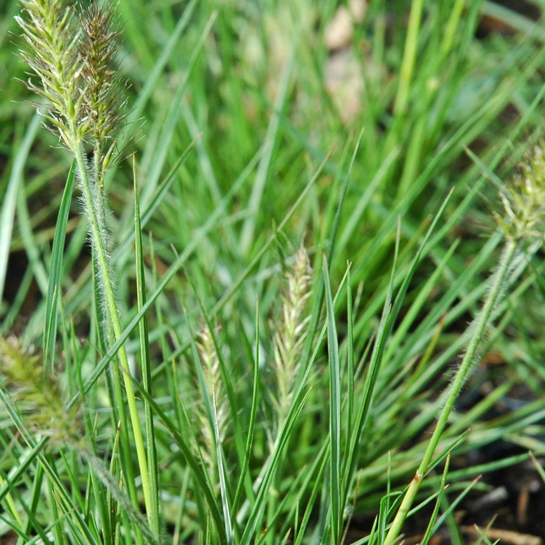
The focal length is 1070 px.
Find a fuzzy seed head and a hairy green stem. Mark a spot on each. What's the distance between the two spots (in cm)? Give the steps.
Fuzzy seed head: at (47, 30), depth ~ 32.4 cm
Hairy green stem: at (115, 319), depth ~ 34.8 cm
Offset across the image ~ 9.0 cm
Depth offset = 34.8 - 32.4 = 2.4 cm
Total distance = sqrt(offset across the image**2 + depth offset**2) = sqrt(9.0**2 + 2.4**2) = 9.3 cm
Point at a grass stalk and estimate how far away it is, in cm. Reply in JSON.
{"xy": [443, 415], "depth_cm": 35.2}
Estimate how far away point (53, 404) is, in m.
0.305
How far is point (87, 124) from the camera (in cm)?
33.3
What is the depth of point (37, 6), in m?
0.321
